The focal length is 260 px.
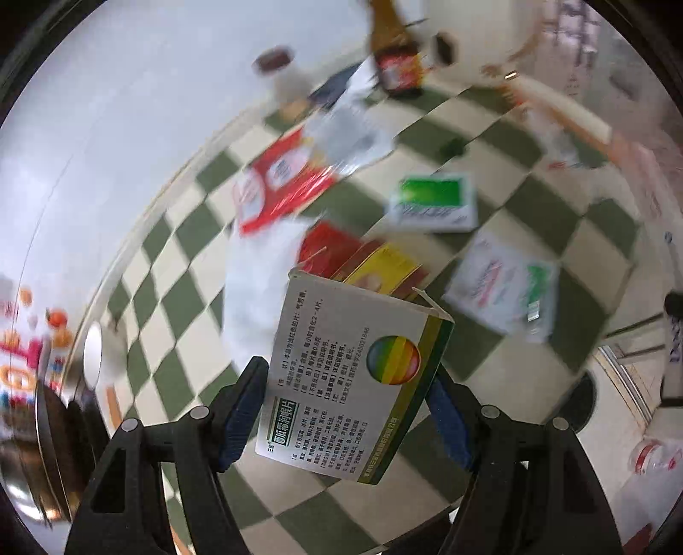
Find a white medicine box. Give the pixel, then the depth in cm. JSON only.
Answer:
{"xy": [354, 376], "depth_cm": 9.5}

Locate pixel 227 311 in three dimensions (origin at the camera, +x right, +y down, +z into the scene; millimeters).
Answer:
(-122, 21, 253)

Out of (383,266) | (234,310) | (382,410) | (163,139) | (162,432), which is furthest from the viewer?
(163,139)

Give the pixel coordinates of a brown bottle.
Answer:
(393, 51)

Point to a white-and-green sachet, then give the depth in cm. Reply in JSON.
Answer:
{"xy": [504, 286], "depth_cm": 18.5}

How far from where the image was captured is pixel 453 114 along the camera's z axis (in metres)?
0.27

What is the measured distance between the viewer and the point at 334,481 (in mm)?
171

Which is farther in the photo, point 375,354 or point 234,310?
point 234,310

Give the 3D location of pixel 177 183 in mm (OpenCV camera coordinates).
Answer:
(-296, -191, 364)

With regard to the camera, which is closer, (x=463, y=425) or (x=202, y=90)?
(x=463, y=425)

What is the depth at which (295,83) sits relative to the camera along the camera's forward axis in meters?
0.37

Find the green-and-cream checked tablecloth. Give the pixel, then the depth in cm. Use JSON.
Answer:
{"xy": [490, 144], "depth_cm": 23.9}

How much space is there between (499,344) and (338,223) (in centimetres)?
18.6

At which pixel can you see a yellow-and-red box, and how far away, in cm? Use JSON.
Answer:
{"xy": [376, 265], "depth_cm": 20.8}

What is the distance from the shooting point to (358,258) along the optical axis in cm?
22.6

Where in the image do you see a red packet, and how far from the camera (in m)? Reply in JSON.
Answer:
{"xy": [278, 183], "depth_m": 0.306}

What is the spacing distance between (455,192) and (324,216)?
0.14 m

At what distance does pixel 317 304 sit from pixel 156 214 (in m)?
0.46

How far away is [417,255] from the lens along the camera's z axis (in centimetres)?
21.9

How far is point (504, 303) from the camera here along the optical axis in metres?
0.18

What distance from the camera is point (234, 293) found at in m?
0.26

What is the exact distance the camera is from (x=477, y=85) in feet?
0.92

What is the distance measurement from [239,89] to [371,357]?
1.553ft
